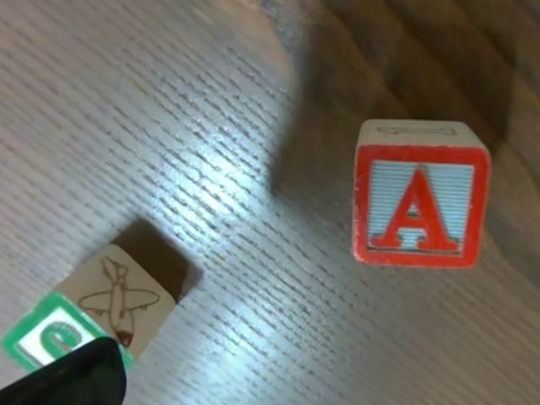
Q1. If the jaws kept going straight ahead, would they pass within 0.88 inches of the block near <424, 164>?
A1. no

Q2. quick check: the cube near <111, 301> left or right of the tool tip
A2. Left, that's it.

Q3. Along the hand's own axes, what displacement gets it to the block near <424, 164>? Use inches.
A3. Move 0.8 inches right, 1.4 inches up and 1.0 inches forward.

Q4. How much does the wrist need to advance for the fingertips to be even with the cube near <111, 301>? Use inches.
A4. About 1.5 inches along the axis.

